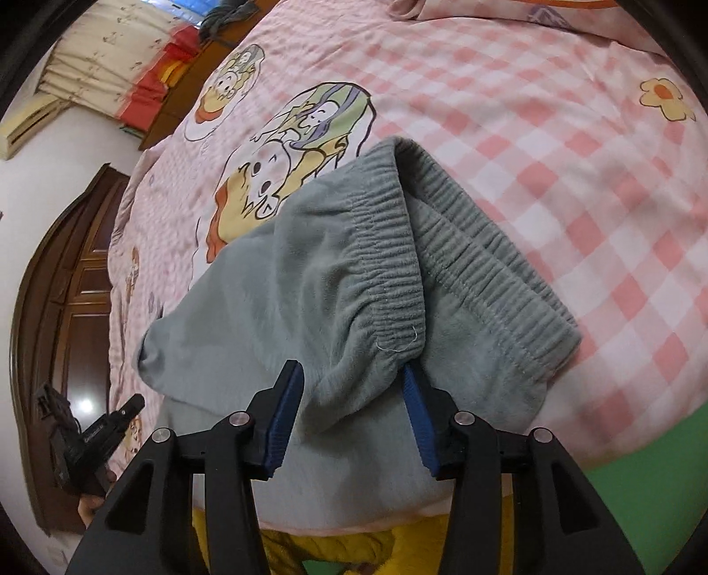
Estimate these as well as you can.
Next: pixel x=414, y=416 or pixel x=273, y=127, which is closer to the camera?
pixel x=414, y=416
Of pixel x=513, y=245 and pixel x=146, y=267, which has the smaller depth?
pixel x=513, y=245
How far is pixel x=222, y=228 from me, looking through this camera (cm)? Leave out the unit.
30.6
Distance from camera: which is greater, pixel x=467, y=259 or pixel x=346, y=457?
pixel x=346, y=457
